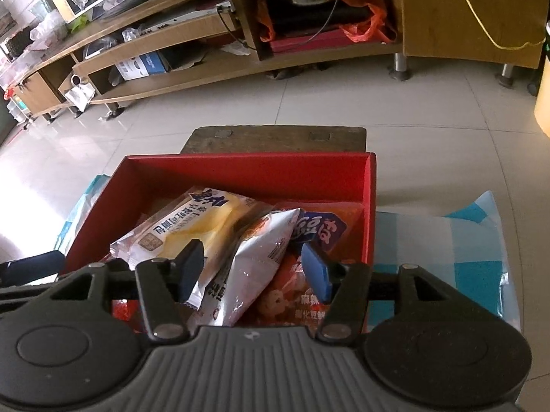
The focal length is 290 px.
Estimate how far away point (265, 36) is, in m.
0.692
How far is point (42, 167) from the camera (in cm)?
115.8
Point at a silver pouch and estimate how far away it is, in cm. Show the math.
Position in the image: (253, 267)
Opposite edges: (232, 260), (267, 285)
Span in the image = √((267 − 232)² + (285 − 260)²) = 43 px
True span ≈ 3.3 cm
Depth = focal length × true span / span in the image = 290 × 3.3 / 43 = 22.3 cm
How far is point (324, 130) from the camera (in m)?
0.368
